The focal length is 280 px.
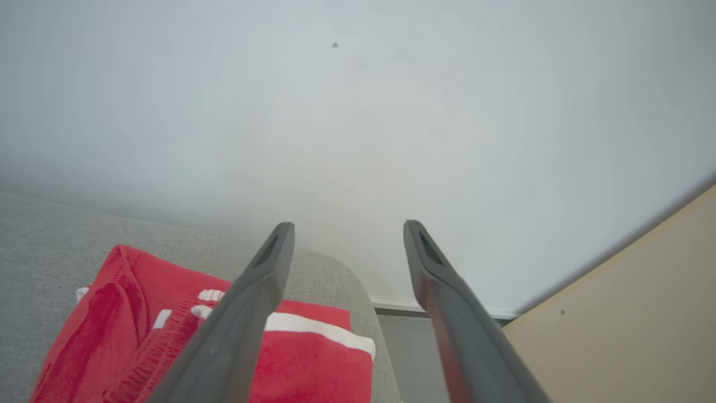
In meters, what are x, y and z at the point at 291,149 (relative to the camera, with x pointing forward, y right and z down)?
(0.363, -0.087, -0.098)

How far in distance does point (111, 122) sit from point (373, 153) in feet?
1.04

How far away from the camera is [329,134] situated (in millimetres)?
359

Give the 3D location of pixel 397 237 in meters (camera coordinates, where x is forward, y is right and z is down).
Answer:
(0.507, 0.075, 0.026)

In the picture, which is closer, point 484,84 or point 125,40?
point 125,40

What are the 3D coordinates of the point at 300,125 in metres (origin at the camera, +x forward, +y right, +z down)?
(0.345, -0.072, -0.124)

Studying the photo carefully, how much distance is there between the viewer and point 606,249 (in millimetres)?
691

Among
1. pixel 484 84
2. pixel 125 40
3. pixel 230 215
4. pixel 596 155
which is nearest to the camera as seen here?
pixel 125 40

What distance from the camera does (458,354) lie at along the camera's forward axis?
0.06 m

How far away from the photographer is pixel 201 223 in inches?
16.13

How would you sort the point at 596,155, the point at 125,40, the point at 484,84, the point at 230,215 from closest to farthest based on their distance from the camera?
the point at 125,40
the point at 484,84
the point at 230,215
the point at 596,155

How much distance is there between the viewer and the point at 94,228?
246 mm

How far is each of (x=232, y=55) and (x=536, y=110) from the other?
41.2 centimetres

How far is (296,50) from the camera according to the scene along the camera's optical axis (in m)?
0.29

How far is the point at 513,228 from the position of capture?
1.826ft

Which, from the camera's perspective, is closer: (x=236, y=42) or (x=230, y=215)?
(x=236, y=42)

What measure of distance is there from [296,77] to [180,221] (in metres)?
0.27

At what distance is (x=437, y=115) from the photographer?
0.37m

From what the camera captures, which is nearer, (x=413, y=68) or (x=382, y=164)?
(x=413, y=68)

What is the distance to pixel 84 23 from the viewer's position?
0.24 metres

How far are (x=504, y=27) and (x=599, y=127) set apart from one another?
26.7 cm

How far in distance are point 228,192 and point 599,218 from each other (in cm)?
75.6

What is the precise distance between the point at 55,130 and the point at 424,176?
47.2 centimetres
